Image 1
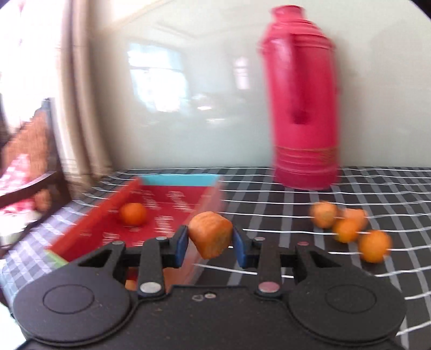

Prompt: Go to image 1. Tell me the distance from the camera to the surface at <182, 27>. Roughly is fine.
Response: 426 millimetres

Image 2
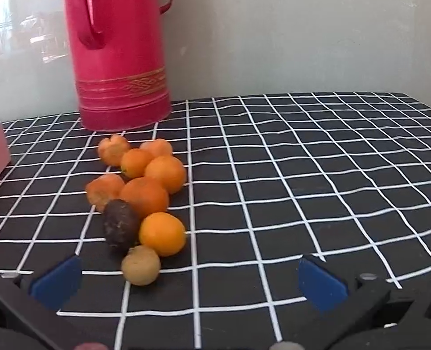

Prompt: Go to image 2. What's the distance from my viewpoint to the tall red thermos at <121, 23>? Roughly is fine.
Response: 395 millimetres

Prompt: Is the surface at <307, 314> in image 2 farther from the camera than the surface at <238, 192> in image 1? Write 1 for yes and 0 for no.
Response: 0

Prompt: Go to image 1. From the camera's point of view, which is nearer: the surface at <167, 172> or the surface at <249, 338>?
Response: the surface at <249, 338>

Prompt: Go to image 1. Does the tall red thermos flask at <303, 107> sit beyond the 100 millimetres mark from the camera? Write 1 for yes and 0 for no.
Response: 1

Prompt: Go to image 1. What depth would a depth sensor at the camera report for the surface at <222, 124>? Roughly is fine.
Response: 502 millimetres

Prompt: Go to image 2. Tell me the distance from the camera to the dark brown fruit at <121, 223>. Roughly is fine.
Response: 221 millimetres

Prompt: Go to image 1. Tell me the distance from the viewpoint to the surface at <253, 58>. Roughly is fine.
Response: 406 millimetres

